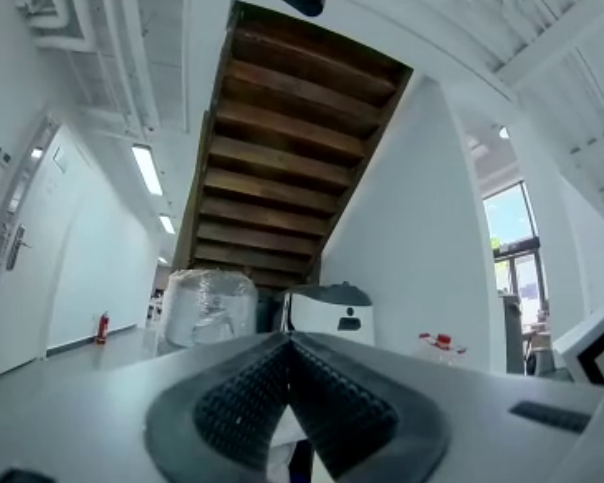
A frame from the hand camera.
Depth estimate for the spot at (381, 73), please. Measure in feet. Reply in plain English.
About 4.9 feet from the camera.
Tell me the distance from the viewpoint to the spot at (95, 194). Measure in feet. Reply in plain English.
Roughly 7.3 feet from the viewpoint.
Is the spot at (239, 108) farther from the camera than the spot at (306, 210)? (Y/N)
N
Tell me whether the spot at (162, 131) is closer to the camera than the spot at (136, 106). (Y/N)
N
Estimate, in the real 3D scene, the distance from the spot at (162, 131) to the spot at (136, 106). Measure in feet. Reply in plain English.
Looks like 1.6 feet.
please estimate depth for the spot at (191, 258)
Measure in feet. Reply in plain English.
It's 7.3 feet away.
